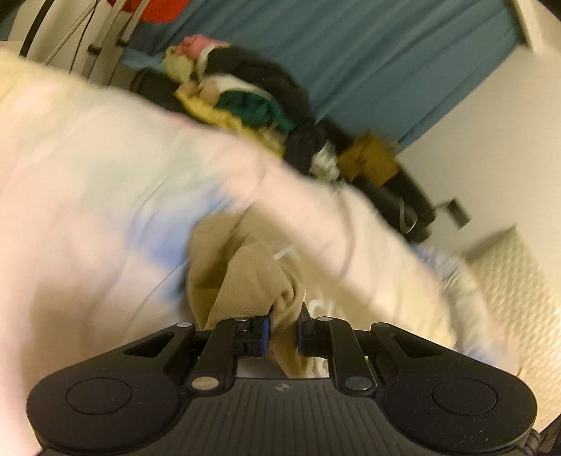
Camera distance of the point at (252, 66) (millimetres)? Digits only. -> 822
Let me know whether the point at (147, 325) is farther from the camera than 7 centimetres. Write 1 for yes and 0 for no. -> 1
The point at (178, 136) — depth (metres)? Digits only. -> 0.297
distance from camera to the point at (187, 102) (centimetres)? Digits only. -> 77.3
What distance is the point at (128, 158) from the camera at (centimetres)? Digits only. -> 22.8
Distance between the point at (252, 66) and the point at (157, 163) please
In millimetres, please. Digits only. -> 812
